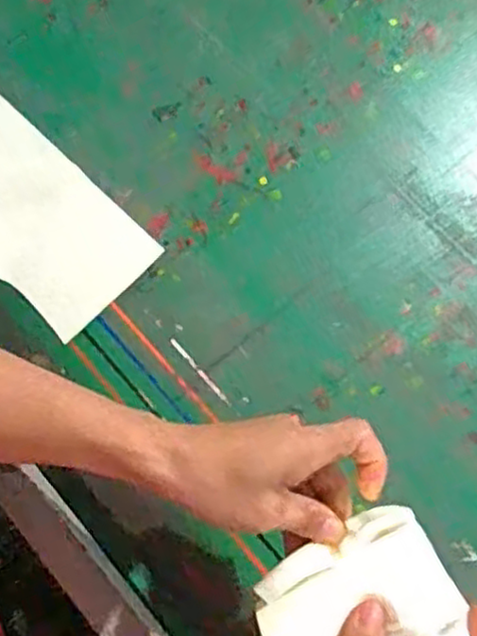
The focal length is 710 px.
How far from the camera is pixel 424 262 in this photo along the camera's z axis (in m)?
0.60

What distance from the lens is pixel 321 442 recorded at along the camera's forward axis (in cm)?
42.3

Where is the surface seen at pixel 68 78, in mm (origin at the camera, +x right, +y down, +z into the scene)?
(-156, -219, 617)

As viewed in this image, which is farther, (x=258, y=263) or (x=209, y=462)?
(x=258, y=263)

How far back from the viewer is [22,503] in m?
0.54

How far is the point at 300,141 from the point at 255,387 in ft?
0.71

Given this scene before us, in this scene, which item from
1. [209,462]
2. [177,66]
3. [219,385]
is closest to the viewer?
[209,462]

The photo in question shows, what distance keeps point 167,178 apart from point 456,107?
25.8 cm

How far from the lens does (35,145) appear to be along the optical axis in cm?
57.7

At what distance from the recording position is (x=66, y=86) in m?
0.62

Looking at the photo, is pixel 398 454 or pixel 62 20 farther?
pixel 62 20

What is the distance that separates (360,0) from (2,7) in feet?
1.10

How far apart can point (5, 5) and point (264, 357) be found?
40.9 centimetres

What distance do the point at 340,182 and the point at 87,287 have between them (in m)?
0.23

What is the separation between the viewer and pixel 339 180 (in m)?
0.61

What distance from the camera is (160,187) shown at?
0.59 metres

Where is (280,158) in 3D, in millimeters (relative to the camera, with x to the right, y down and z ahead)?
(32, -138, 613)

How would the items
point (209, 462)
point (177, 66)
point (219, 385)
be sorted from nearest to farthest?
point (209, 462)
point (219, 385)
point (177, 66)

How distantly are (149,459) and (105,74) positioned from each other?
1.224ft

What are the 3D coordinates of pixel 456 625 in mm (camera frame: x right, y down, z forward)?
(118, 172, 437)

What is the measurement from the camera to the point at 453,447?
0.57 meters

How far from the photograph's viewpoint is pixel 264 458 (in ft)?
1.38

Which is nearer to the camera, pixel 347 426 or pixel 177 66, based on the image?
pixel 347 426
